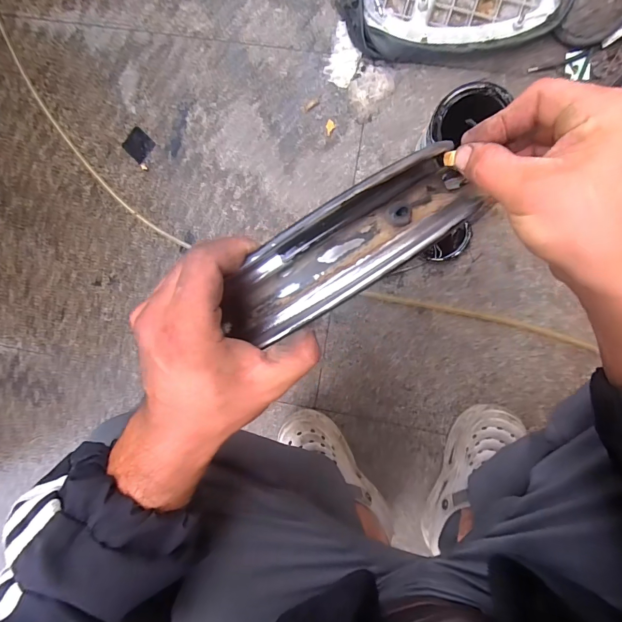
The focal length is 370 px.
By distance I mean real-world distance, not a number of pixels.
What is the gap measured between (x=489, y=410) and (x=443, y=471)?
5.67 inches

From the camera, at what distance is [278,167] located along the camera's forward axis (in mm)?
628

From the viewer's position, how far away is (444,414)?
663 millimetres

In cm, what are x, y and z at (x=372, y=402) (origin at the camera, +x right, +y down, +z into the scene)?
(11.2, 16.8, 67.5)

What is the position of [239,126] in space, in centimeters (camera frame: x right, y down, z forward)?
(-12.1, -31.4, 62.5)

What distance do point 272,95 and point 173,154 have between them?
7.82 inches

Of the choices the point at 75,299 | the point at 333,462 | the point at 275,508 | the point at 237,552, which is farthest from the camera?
the point at 75,299

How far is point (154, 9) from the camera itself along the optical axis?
0.610 meters

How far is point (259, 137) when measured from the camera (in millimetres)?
622

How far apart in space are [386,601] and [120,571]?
25.1 cm

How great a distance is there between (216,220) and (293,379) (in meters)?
0.508

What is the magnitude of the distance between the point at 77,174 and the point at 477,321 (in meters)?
0.765

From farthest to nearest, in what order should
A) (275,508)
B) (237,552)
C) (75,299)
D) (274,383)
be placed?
(75,299) → (275,508) → (237,552) → (274,383)

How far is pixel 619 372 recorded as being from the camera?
0.217m

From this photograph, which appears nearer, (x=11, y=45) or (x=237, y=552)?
(x=237, y=552)

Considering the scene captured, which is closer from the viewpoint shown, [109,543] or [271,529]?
[109,543]

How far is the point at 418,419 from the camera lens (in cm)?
67.1

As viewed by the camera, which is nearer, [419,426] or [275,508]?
[275,508]

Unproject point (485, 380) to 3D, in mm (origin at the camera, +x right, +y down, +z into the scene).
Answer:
(306, 123, 646)

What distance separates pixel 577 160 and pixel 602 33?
536 mm

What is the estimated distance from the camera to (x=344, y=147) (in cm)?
61.1

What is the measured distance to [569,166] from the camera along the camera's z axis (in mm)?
192

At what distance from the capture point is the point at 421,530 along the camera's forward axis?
0.677m
